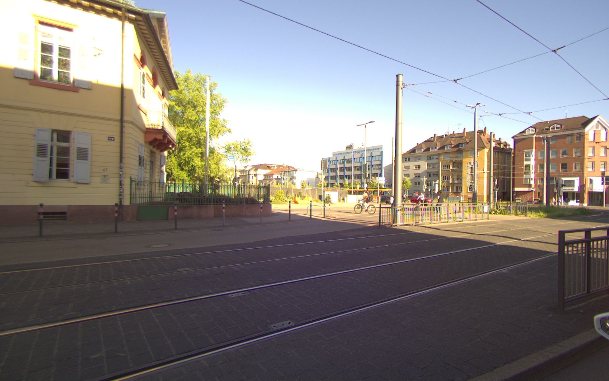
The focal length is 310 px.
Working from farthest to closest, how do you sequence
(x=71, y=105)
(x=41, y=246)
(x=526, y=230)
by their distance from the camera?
(x=71, y=105) → (x=526, y=230) → (x=41, y=246)

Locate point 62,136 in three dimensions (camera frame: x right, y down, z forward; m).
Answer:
(-12.39, -2.76, 15.84)

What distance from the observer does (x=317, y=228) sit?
40.7 ft

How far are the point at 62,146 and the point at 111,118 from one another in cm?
464

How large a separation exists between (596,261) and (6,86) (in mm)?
17680

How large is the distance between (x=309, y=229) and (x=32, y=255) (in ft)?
26.0

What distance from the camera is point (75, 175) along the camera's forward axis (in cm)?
1288

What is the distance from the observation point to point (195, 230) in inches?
443

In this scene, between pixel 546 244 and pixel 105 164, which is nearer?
pixel 546 244

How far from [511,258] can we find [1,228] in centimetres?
1517

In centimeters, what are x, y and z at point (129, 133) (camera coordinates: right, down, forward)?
(-798, -255, 1407)

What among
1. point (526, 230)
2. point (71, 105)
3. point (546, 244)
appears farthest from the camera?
point (71, 105)

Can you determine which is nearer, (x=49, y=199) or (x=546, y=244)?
(x=546, y=244)

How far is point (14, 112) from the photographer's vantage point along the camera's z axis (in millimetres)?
11874

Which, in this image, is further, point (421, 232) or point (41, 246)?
point (421, 232)

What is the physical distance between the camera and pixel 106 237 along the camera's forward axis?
9627mm

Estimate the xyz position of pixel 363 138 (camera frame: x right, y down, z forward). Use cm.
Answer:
(616, -562, 3360)

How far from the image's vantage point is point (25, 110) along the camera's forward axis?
12.0 metres

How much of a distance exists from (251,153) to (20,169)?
49558 millimetres

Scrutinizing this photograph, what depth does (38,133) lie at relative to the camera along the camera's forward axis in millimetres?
12165

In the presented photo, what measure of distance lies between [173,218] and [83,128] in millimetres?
5074

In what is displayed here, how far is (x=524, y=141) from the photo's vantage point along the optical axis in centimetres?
7981

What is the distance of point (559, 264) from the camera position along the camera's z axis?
6.28 metres
